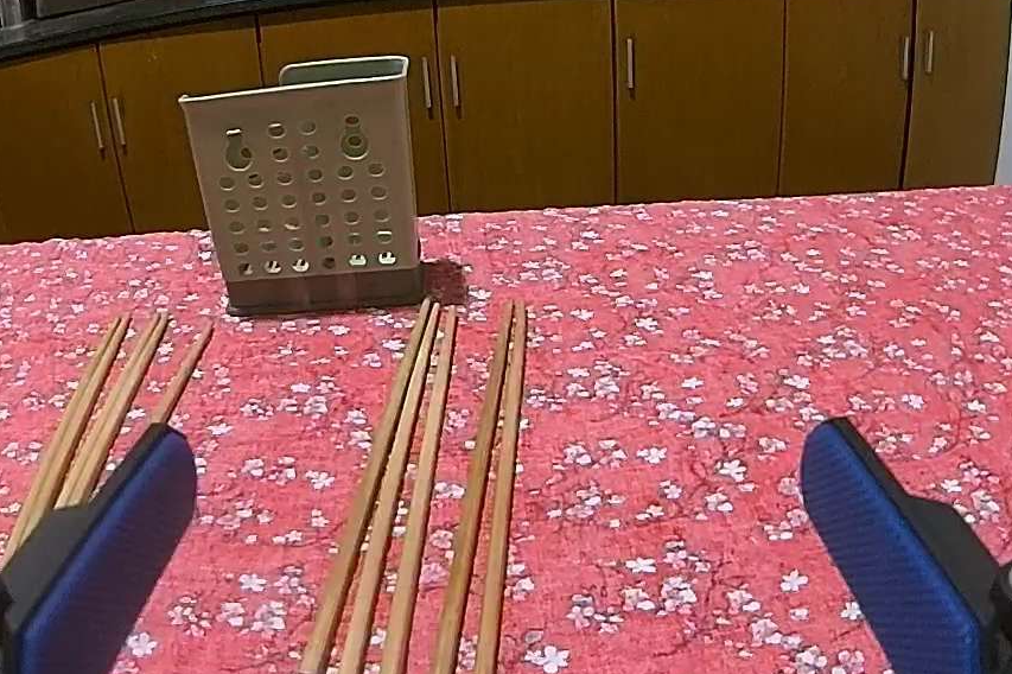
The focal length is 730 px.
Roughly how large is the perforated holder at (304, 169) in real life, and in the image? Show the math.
Real span ≈ 15.8 cm
Edge pixels: (292, 64), (312, 309)
Span in the image = √((312 − 292)² + (309 − 64)²) = 246 px
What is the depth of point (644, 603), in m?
0.235
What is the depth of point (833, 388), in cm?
34.1
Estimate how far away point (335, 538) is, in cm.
27.3
